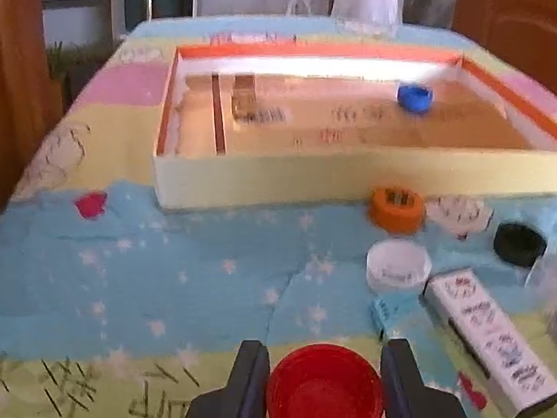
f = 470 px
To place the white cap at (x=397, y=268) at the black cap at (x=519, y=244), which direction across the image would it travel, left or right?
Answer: right
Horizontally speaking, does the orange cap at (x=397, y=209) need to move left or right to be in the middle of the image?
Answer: left
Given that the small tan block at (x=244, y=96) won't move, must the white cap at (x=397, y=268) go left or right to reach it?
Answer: left
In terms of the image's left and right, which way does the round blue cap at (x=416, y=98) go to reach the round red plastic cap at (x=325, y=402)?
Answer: left
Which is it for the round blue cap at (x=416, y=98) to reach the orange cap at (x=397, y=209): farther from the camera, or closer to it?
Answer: closer
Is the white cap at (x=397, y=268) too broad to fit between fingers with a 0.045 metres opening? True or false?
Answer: false
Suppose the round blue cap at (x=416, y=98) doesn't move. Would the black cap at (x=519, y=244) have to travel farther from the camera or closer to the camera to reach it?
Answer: farther
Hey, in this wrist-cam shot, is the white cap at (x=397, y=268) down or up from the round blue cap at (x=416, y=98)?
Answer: down
